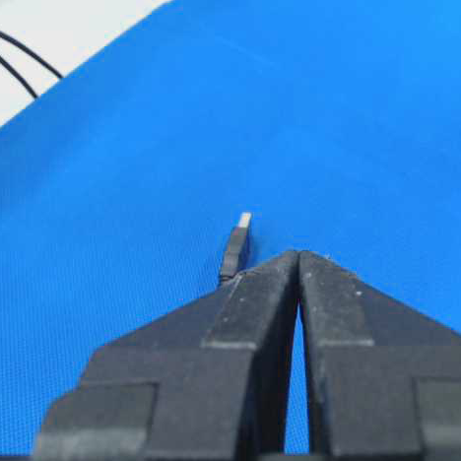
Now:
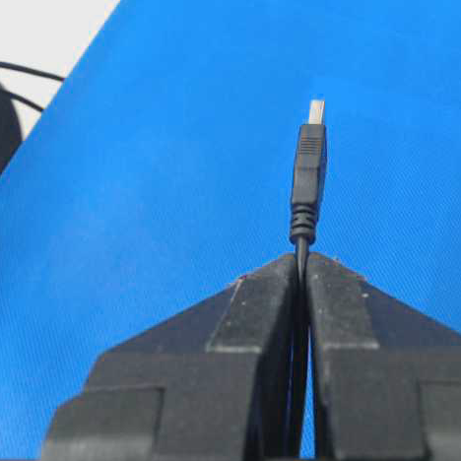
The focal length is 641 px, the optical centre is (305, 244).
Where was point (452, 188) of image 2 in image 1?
[385, 233]
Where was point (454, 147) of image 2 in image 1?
[392, 203]
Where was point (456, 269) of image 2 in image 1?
hidden
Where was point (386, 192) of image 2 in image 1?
[328, 224]
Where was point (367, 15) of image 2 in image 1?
[338, 90]
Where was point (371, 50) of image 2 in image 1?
[336, 117]
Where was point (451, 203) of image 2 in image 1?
[382, 244]
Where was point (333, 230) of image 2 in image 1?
[277, 243]
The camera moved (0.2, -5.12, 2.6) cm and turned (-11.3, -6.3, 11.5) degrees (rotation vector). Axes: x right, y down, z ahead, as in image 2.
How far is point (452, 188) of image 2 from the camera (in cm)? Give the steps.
In image 1: (385, 233)
Lens distortion: small
Corrected for the turn = (385, 233) rotated by (11.3, 6.3, -11.5) degrees = (444, 80)
Disparity in y = 80 - 188 = -108 px
Pixels from centre = 80 - 244 = -164 px
Depth = (focal length * move down - pixels from centre * move ahead) / disparity = (641 * (-5.12) - (-164) * 2.6) / (-108) = (-3281.92 - (-426.4)) / (-108) = -2855.52 / (-108) = 26.4 cm
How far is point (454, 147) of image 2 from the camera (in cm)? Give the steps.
In image 1: (392, 203)
Lens distortion: small
Corrected for the turn = (392, 203) rotated by (11.3, 6.3, -11.5) degrees = (446, 46)
Disparity in y = 46 - 147 = -101 px
Pixels from centre = 46 - 244 = -198 px
Depth = (focal length * move down - pixels from centre * move ahead) / disparity = (641 * (-5.12) - (-198) * 2.6) / (-101) = (-3281.92 - (-514.8)) / (-101) = -2767.12 / (-101) = 27.4 cm
